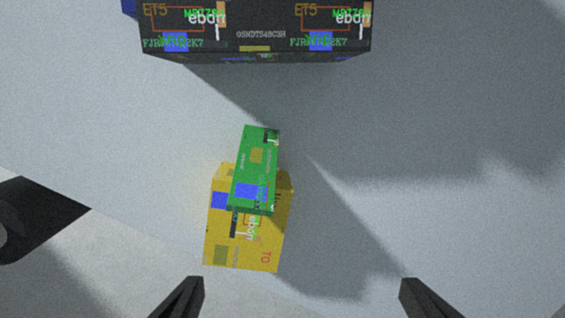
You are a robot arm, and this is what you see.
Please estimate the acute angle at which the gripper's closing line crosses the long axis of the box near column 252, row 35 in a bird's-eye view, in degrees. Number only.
2

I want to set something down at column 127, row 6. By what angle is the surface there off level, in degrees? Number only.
0

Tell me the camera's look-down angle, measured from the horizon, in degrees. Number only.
74

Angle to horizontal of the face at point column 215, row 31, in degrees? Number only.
0

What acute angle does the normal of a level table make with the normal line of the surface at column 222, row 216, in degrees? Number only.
0

